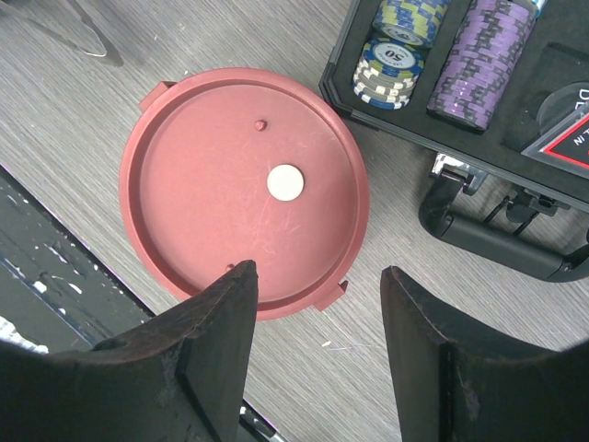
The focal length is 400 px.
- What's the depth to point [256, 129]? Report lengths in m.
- 0.229 m
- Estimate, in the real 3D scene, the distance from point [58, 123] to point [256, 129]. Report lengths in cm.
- 21.1 cm
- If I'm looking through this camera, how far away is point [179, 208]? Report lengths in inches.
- 9.6 in
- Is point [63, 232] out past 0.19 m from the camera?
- yes
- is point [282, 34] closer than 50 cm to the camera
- yes
